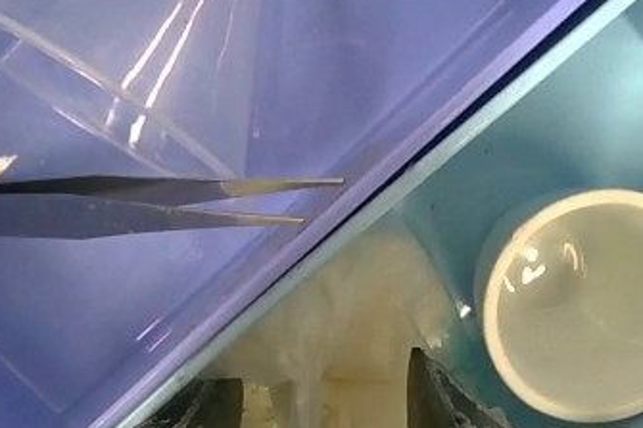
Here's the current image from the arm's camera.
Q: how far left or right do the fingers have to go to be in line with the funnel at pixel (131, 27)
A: Left: 4.1 centimeters
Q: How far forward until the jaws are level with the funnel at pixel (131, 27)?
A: 6.3 centimeters
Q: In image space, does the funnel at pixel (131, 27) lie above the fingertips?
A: Yes
